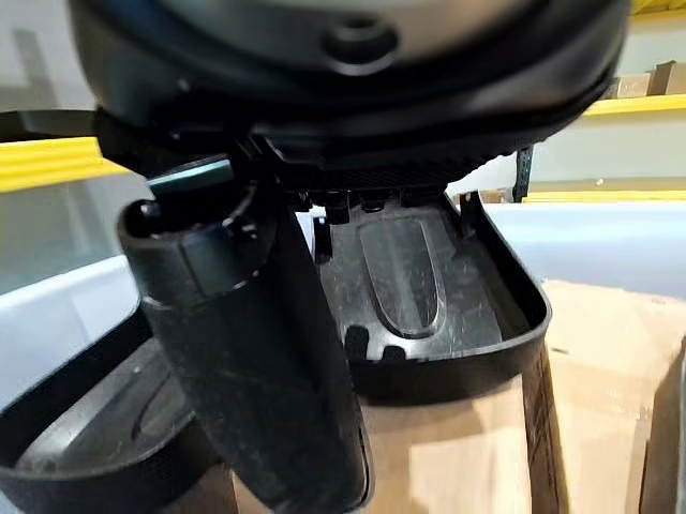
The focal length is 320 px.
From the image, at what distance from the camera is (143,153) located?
0.063 m

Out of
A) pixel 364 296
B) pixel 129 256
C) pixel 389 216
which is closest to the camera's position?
pixel 129 256

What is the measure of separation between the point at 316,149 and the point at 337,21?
23 mm

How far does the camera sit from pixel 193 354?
67 millimetres

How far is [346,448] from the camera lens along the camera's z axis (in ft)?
0.288

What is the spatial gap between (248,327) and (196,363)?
0.045 feet

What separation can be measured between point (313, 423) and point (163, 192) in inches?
2.44

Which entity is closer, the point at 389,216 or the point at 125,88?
the point at 125,88

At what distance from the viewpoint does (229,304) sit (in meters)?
0.064

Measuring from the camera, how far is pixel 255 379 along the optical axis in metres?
0.071

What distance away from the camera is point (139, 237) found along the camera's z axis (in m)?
0.063

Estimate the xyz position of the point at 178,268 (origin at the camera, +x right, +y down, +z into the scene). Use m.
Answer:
(-0.030, 0.000, 0.060)

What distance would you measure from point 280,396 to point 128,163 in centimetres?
5.8

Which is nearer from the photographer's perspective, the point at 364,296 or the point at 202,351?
the point at 202,351

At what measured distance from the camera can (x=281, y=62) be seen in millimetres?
45

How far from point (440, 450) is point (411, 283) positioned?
0.315 ft

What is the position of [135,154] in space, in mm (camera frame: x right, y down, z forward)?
(-40, -22, 63)

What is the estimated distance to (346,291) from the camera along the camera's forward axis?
0.665 feet

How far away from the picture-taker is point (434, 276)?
219 millimetres

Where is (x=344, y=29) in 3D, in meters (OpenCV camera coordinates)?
(0.000, -0.030, 0.041)

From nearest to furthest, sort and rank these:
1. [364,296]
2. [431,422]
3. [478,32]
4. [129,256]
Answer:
1. [478,32]
2. [129,256]
3. [431,422]
4. [364,296]

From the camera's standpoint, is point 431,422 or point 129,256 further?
point 431,422

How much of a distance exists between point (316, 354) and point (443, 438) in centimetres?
11.3
